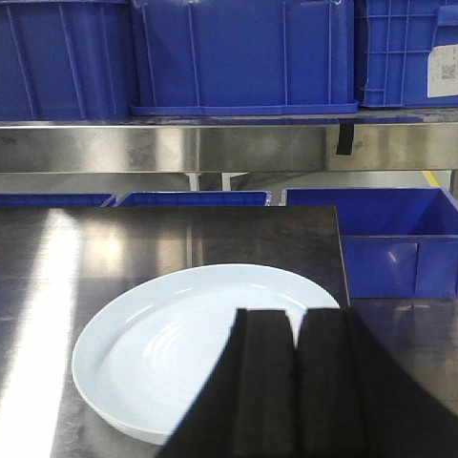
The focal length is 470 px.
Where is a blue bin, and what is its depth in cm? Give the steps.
Location: (213, 56)
Edges: (136, 57), (353, 57)
Span in pixels = 353 - 136 = 217 px
Physical span ≈ 33.0 cm
Distance from the camera = focal length × physical span / span in pixels = 470 × 33.0 / 217 = 71.5 cm
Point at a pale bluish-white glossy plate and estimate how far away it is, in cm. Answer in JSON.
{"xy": [145, 355], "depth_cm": 34.2}
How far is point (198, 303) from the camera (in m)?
0.399
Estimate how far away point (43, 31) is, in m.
0.613
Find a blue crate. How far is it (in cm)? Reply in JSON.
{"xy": [410, 239], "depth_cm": 114.1}
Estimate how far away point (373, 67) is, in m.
0.735
